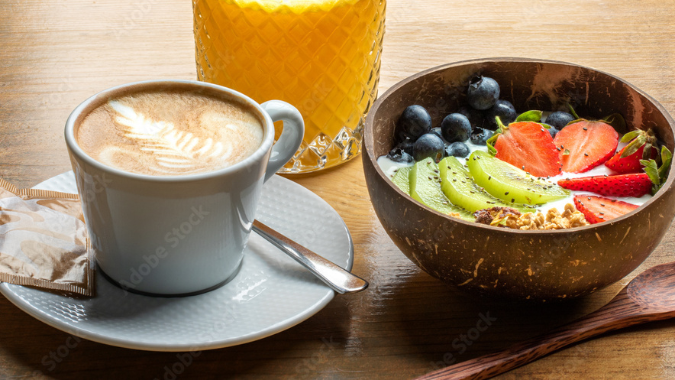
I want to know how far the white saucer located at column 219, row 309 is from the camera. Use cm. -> Around 45.8cm.
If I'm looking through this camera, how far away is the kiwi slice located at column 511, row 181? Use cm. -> 49.2cm, roughly.
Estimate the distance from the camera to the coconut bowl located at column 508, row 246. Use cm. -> About 43.0cm.
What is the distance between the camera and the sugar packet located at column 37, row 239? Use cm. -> I'd estimate 46.9cm.
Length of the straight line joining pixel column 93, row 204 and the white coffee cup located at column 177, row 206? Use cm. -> Around 3.5cm.
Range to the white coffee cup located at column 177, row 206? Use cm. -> I'd say 43.8cm.
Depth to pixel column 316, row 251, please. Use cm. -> Somewhere near 48.9cm.
